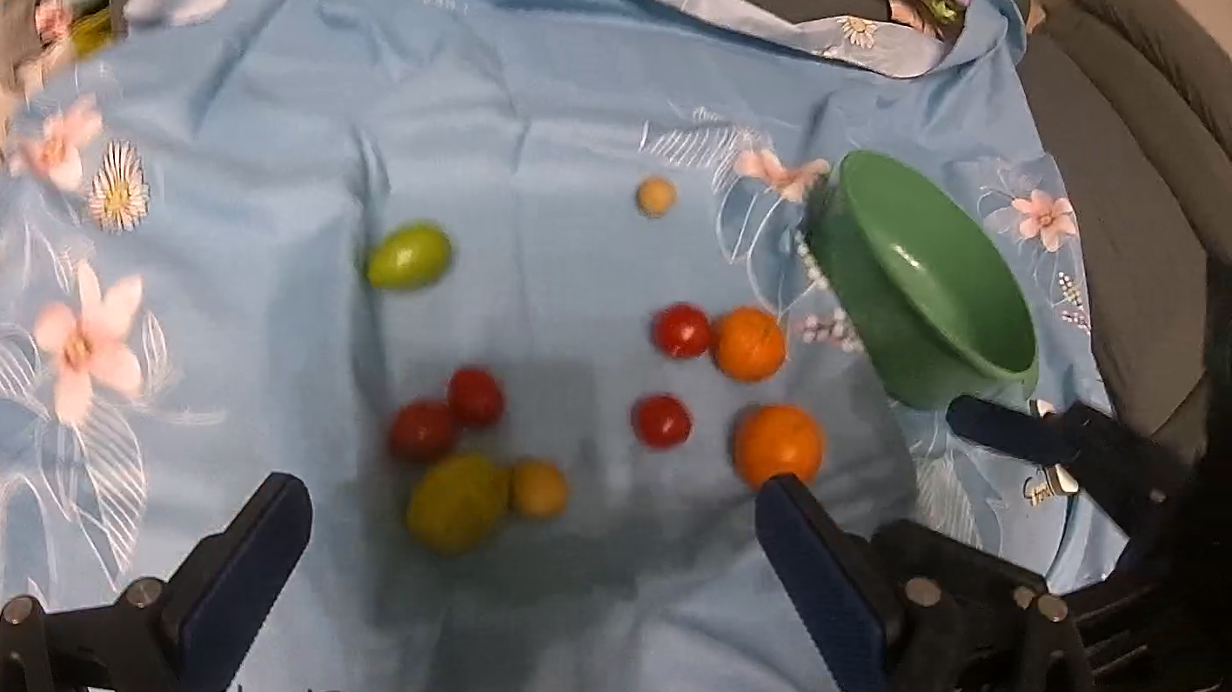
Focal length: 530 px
Operator: Give me the width of the yellow-green fruit @ 458,505, please. Give it in cm. Answer in JSON.
Robot: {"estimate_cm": 3.5}
Operator: How wide do my fingers need to spread to hold the yellow fruit @ 539,486? Give it in cm. Answer in JSON.
Robot: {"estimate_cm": 2.3}
Operator: Find the true width of the tomato @ 679,329. Give it in cm. Answer in JSON.
Robot: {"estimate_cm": 3.4}
